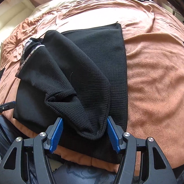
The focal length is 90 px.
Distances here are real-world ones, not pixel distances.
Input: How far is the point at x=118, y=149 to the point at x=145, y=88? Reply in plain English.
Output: The point at x=118, y=149 and the point at x=145, y=88 are 0.113 m apart.
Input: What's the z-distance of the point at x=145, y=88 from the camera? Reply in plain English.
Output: The picture puts the point at x=145, y=88 at a depth of 0.135 m.
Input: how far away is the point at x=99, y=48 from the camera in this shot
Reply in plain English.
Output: The point at x=99, y=48 appears at a camera distance of 0.171 m.
